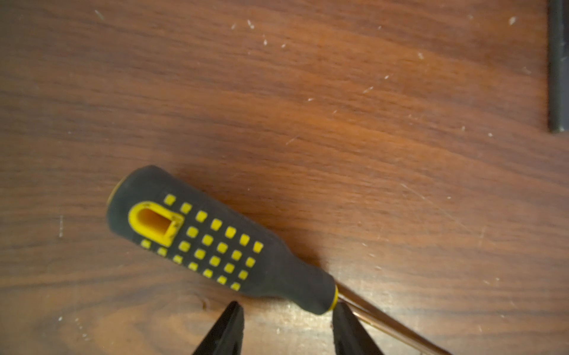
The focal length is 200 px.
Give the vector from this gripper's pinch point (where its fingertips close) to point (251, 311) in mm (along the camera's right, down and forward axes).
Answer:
(-17, 6, 6)

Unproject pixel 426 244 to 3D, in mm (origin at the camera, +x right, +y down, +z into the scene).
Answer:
(75, 26, 105)

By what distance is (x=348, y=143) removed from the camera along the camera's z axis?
95 mm

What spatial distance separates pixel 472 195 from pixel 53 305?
8.37 inches

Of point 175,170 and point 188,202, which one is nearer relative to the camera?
point 188,202

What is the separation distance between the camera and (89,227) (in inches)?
3.54

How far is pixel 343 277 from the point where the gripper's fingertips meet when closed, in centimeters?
3.2

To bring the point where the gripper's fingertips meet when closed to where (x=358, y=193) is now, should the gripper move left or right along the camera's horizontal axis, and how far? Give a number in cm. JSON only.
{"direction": "right", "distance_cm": 3.6}

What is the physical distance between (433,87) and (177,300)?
0.511 feet

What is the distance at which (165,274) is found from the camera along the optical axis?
0.095 meters

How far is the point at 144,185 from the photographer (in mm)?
60

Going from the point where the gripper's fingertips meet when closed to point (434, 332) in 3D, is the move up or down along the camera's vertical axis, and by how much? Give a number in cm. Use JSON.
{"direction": "down", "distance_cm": 2.4}

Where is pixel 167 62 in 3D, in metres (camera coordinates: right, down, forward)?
(-0.049, -0.051, 0.084)

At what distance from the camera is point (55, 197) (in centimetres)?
8.7

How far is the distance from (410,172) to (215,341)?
107 mm

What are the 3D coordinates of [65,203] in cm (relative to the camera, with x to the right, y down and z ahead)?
(-9.7, 0.5, 8.8)

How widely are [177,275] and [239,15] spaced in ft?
0.370

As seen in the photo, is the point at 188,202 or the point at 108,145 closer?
the point at 188,202

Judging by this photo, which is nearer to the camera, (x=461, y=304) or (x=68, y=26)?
(x=68, y=26)

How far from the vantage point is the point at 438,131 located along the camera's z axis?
97mm

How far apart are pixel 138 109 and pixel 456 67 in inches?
5.70

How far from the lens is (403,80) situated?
3.65 inches

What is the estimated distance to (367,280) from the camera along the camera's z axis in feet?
0.344

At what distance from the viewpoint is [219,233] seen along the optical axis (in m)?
0.066

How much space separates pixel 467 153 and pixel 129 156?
0.527ft

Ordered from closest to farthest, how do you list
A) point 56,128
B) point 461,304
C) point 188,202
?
point 188,202 → point 56,128 → point 461,304

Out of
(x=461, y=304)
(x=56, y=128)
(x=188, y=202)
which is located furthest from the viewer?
(x=461, y=304)
